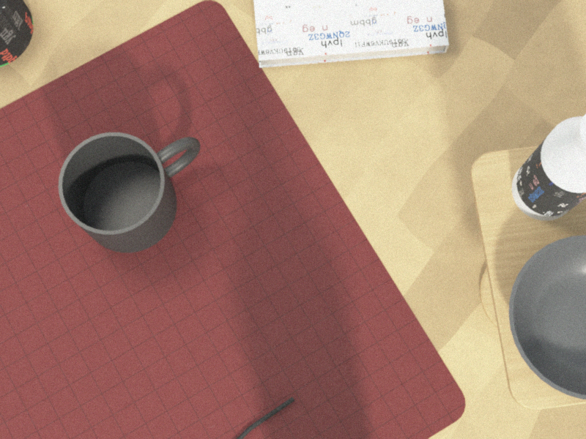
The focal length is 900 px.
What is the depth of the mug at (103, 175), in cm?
75.6
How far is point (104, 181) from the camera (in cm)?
78.1
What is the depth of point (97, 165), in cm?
76.7
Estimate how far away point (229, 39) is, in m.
0.815
